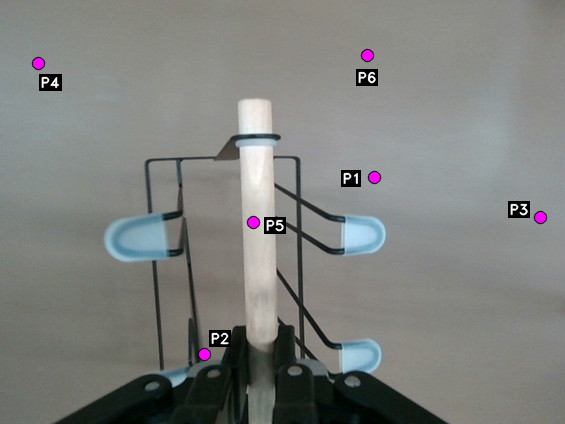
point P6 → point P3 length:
33.7 cm.
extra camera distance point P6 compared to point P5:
30.4 cm.
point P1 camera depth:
45.5 cm.
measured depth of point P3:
48.5 cm.
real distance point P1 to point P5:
34.9 cm.
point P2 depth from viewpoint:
44.9 cm.
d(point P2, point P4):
41.0 cm.
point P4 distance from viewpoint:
40.0 cm.
